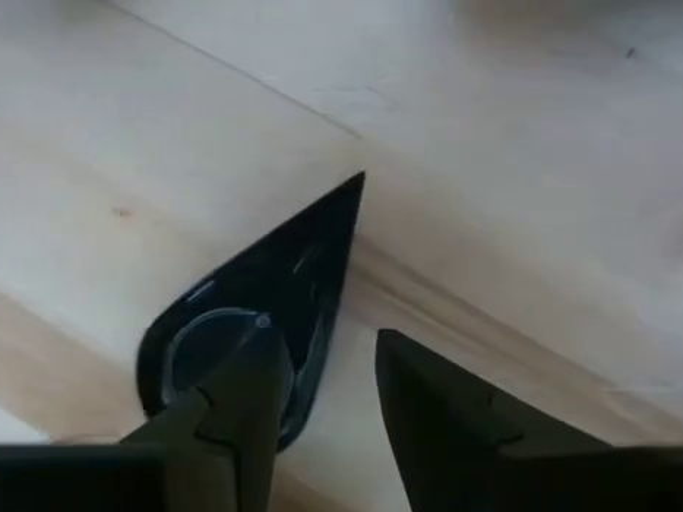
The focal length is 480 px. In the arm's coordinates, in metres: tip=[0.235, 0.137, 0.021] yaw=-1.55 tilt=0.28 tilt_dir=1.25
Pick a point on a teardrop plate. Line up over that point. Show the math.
Teardrop plate: pixel (256, 313)
Where the gripper would land: (343, 315)
Error right in the image: about -0.022 m
Error up in the image: about 0.001 m
Image right, in the arm's axes = (cos(yaw), sin(yaw)) = (cos(-1.55), sin(-1.55)) = (0.021, -1.000)
Image up, in the arm's axes = (-sin(yaw), cos(yaw)) = (1.000, 0.021)
Move = error right * image right + error up * image up = -0.022 * (0.021, -1.000) + 0.001 * (1.000, 0.021) = (0.001, 0.022) m
Goal = tip + move = (0.235, 0.137) + (0.001, 0.022) = (0.236, 0.159) m
Length of the move = sqrt(0.001^2 + 0.022^2) = 0.022 m
Lined up before the move (within 0.02 m)? 0.022 >= 0.02, so no
